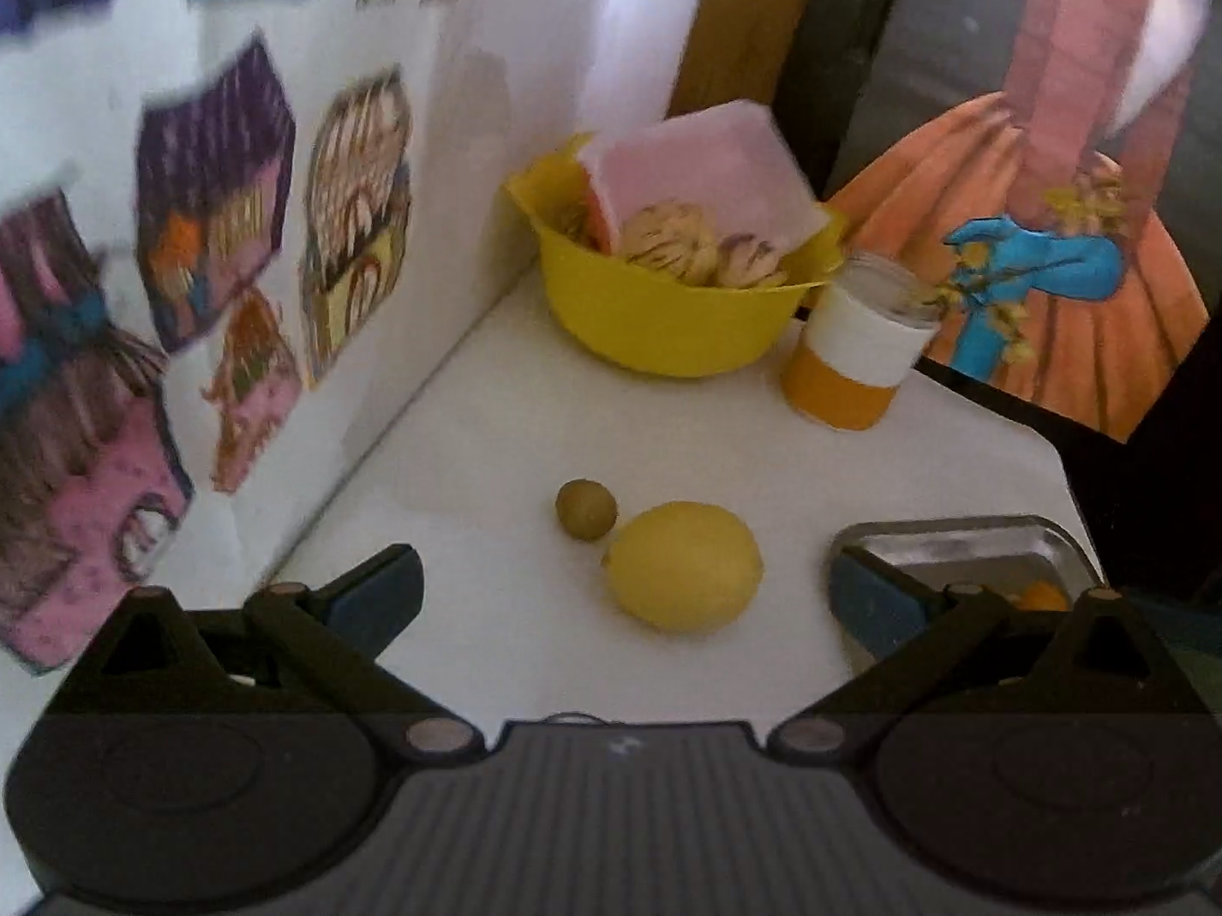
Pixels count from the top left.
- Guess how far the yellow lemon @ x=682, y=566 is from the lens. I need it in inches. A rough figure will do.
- ~9 inches.
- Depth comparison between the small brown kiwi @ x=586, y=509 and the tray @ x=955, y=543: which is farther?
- The tray.
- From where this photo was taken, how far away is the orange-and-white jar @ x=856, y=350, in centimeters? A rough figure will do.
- ~37 centimeters.
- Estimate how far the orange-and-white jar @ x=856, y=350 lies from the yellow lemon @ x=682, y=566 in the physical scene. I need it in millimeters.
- ~205 millimeters.
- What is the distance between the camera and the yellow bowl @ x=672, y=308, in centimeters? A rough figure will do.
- ~33 centimeters.
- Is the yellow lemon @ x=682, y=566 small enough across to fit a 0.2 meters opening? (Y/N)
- Y.
